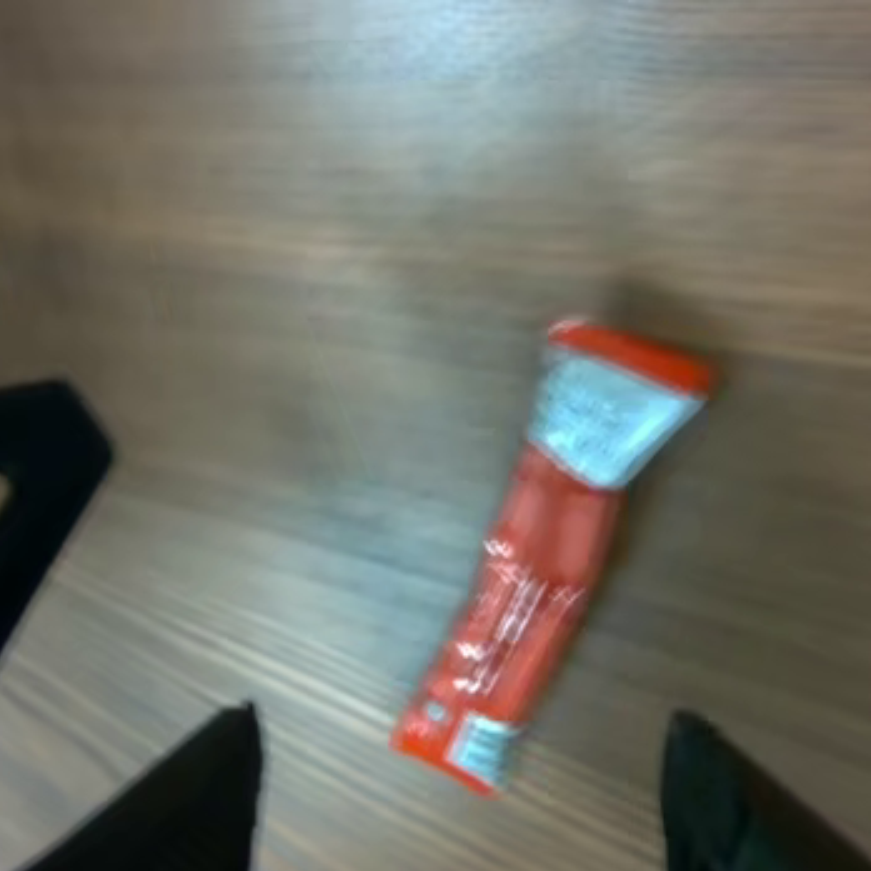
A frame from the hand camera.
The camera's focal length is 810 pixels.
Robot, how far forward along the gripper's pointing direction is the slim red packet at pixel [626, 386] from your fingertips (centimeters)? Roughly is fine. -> 9cm from the fingertips.
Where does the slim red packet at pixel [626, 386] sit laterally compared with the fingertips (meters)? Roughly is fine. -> Roughly 0.03m to the right.
